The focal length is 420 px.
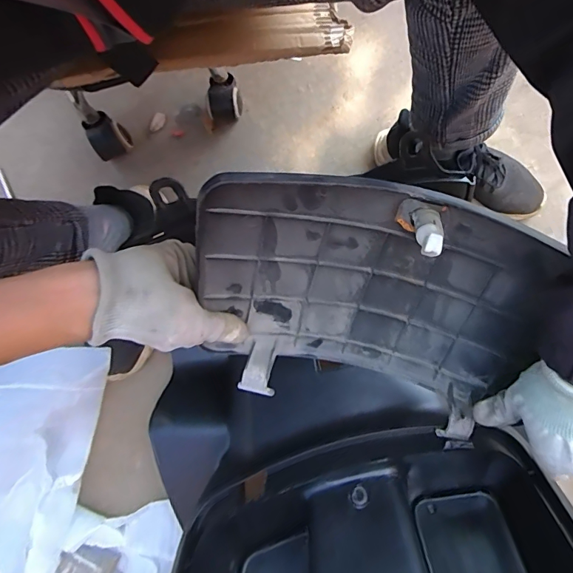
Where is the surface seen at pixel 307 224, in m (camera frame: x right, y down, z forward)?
(0.017, -0.046, 0.301)

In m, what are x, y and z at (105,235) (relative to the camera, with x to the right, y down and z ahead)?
(-0.202, -0.063, 0.512)

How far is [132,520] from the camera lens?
0.563 meters

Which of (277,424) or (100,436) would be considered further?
(100,436)

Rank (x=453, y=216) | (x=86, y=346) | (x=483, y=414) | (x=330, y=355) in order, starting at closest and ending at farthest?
(x=453, y=216), (x=483, y=414), (x=330, y=355), (x=86, y=346)

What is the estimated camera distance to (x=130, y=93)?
64.9 centimetres

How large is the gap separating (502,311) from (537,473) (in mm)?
142

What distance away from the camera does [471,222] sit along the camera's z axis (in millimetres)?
278

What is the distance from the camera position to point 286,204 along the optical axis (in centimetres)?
28.8

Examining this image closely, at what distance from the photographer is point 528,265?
0.282m

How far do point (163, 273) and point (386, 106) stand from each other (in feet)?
1.551

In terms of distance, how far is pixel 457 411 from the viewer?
367 millimetres

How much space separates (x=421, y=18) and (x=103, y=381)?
0.534 meters

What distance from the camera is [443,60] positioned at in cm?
29.8

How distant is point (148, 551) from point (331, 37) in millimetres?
622

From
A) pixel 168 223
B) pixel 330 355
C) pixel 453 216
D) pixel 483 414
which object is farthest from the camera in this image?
pixel 168 223

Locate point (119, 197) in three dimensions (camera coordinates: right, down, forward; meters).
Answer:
(-0.204, -0.116, 0.551)

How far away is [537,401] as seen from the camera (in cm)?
26.4

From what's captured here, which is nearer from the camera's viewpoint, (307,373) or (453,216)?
(453,216)

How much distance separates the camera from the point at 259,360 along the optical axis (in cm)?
37.9

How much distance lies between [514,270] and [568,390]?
0.309 ft

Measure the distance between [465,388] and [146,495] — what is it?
0.428 m

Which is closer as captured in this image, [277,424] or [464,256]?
[464,256]
